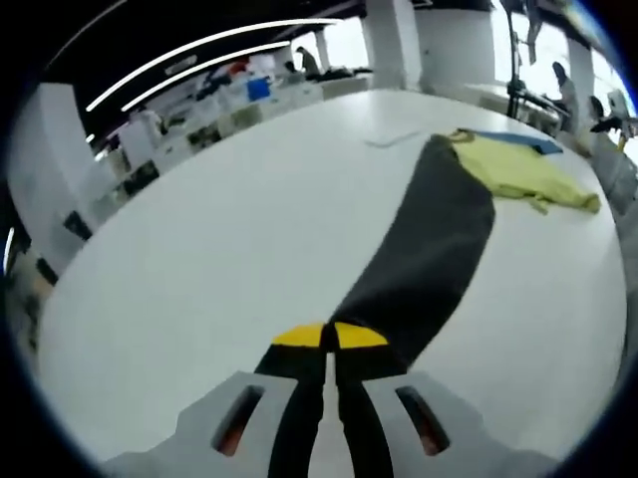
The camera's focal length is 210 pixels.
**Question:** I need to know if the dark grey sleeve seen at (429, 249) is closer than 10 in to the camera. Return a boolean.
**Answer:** True

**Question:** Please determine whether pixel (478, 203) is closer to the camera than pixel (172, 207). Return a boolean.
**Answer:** True

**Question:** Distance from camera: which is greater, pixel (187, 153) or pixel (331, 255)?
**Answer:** Pixel (187, 153)

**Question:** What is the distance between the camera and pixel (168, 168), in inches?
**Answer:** Approximately 58.6 in

